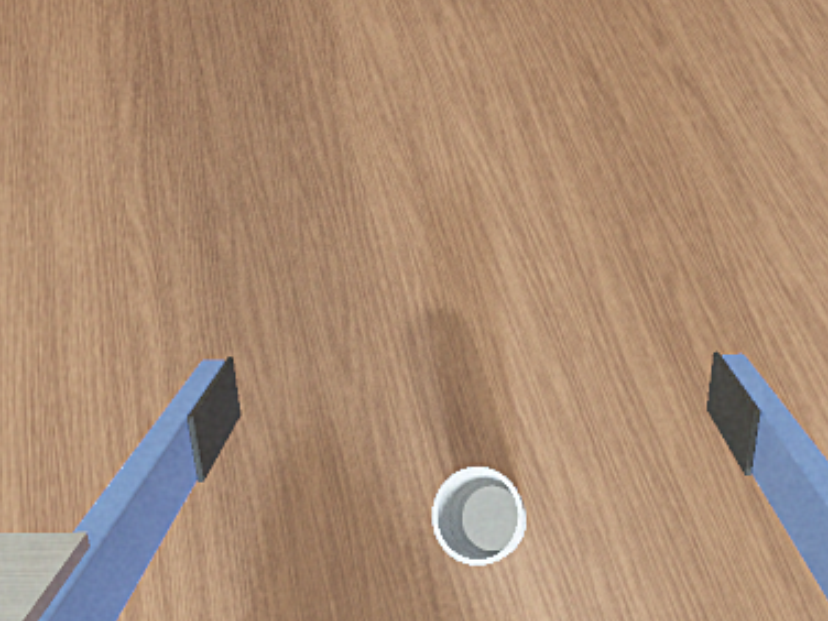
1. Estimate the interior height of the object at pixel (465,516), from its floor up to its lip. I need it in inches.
2.0
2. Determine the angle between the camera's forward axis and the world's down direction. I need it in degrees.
21
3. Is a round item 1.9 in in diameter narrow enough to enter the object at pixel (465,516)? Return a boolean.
False
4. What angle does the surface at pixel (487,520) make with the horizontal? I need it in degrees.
0
